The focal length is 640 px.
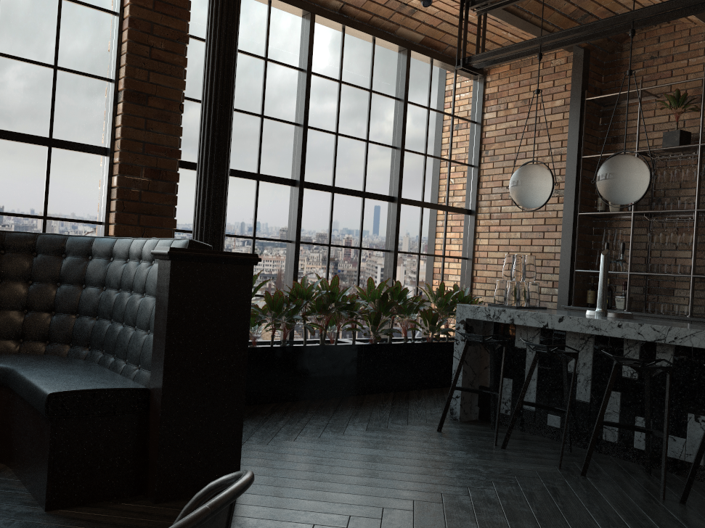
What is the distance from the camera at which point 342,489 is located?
3.24 meters

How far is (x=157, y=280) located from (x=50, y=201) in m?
2.11

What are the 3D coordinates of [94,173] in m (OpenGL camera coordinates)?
(-1.91, 0.67, -4.77)

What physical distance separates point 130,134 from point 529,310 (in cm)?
319

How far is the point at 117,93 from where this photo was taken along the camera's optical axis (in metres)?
4.78

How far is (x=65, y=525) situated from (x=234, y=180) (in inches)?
135

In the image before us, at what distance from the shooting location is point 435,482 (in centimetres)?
344

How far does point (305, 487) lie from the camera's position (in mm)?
3220

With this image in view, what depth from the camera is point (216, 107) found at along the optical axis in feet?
12.9

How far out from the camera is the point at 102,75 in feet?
15.7

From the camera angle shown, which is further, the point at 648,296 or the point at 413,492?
the point at 648,296

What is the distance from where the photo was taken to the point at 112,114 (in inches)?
188

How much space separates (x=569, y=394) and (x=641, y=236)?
9.20 ft

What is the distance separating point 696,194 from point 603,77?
1.80 metres

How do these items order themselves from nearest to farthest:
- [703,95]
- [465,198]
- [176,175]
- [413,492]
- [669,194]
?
1. [413,492]
2. [176,175]
3. [703,95]
4. [669,194]
5. [465,198]

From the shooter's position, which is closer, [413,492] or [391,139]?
[413,492]

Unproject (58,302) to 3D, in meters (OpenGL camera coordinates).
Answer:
(-1.73, -0.22, -3.78)

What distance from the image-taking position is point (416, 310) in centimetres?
650

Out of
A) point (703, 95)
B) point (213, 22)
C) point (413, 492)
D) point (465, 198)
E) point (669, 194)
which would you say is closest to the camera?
point (413, 492)

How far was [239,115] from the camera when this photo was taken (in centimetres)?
552

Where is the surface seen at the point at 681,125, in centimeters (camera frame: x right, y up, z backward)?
(310, 130, -609)

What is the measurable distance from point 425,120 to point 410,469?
430 cm

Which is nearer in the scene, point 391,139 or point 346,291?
point 346,291
